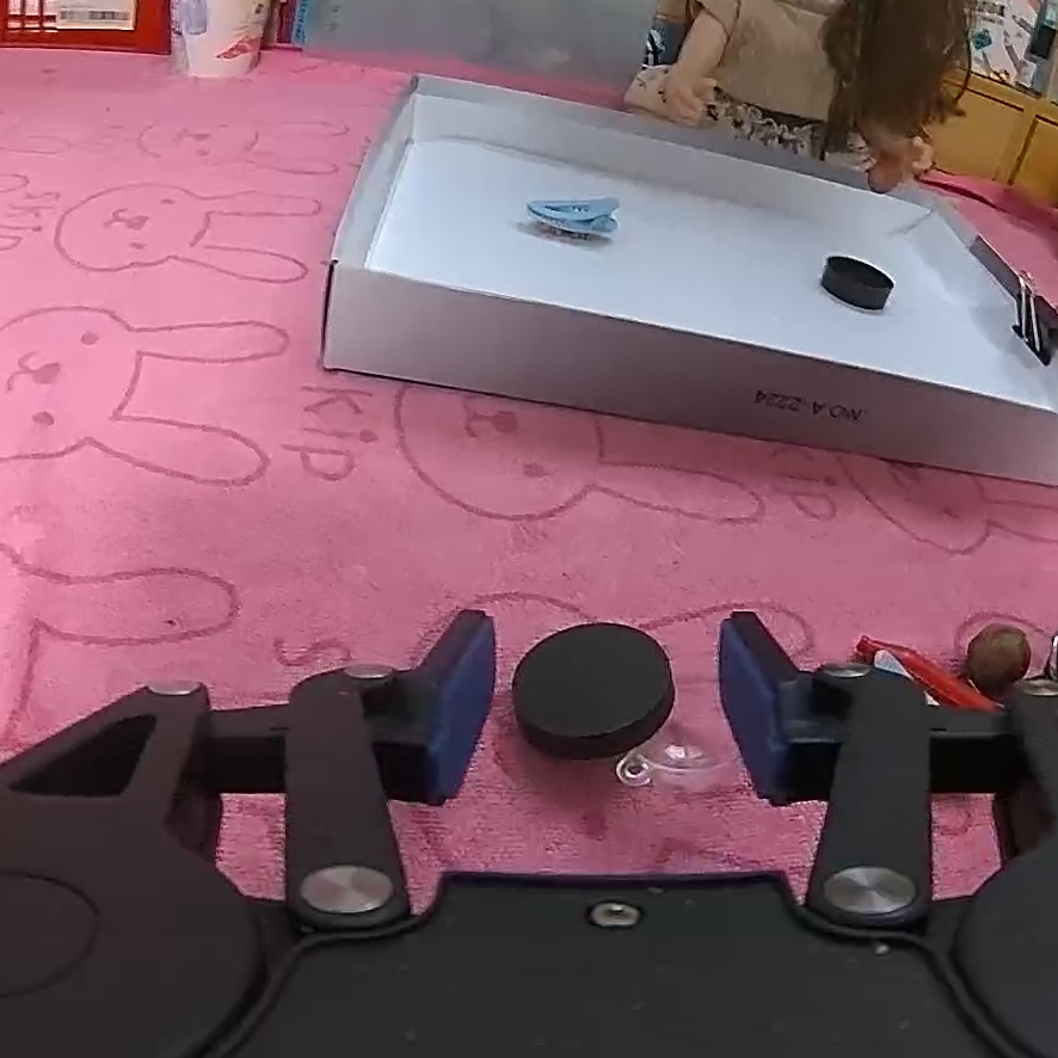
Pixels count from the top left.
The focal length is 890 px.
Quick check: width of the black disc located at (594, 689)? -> 33 mm
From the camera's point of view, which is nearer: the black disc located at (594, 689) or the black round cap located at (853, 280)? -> the black disc
